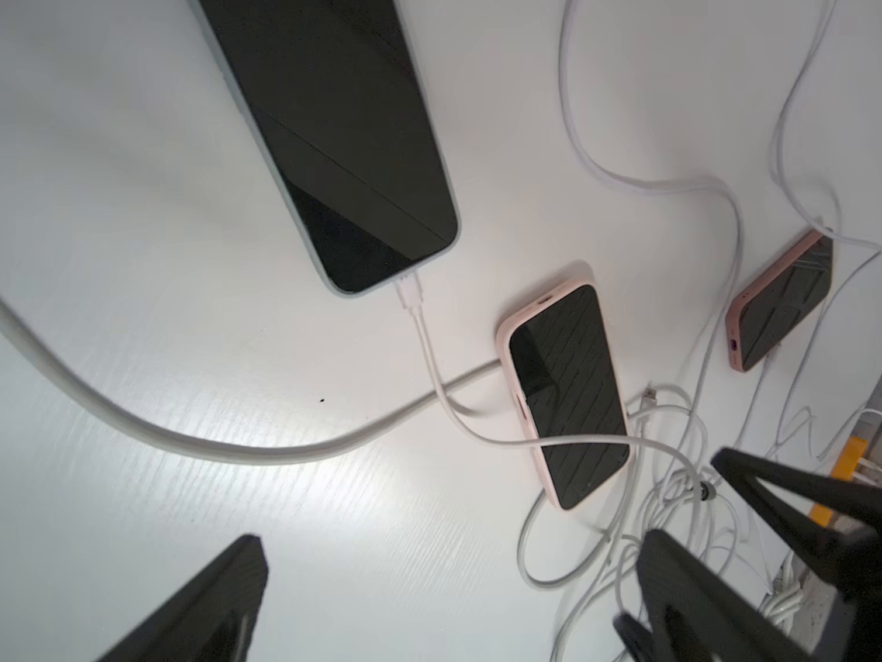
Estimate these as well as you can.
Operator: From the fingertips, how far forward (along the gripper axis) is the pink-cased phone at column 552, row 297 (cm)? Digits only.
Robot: 15.8
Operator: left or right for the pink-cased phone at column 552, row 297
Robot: right
